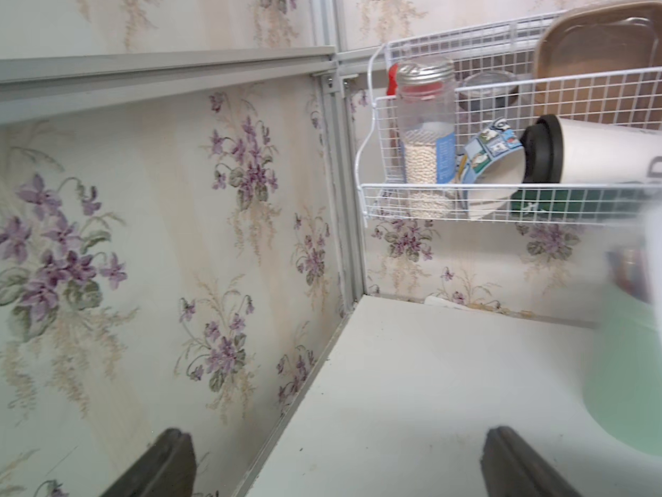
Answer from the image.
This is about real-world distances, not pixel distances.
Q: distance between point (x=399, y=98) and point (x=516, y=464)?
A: Looks like 340 mm.
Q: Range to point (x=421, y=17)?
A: Maybe 492 mm.
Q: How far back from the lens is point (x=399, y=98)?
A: About 360 mm from the camera.
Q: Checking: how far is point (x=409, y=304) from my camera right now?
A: About 623 mm from the camera.
